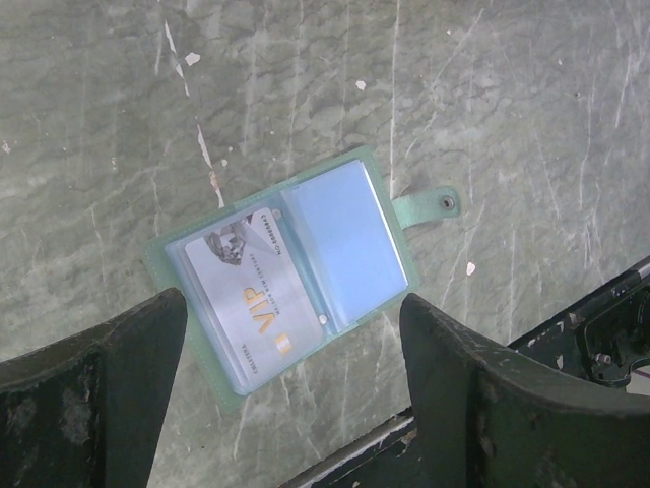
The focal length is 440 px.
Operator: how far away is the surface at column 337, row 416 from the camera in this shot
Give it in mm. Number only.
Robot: 283
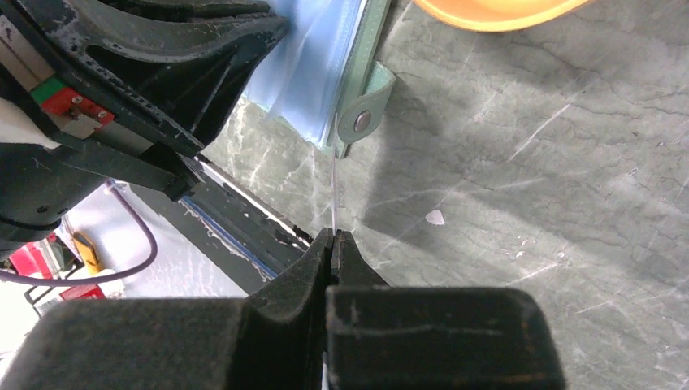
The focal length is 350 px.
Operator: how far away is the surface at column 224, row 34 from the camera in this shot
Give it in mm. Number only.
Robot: 148
